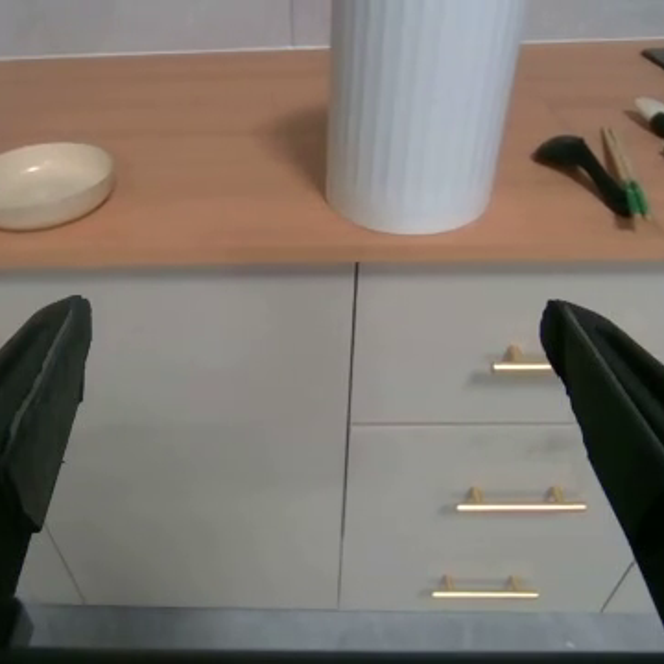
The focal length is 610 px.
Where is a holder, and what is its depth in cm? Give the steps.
Position in the image: (423, 111)
Edges: (330, 112), (507, 118)
Apparent span = √((507 - 330)² + (118 - 112)²) = 177 px
Actual span ≈ 13.1 cm
Distance = focal length · actual span / apparent span = 610 · 13.1 / 177 = 45.1 cm
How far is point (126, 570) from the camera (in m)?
0.876
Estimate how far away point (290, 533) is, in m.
0.775
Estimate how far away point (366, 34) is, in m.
0.406
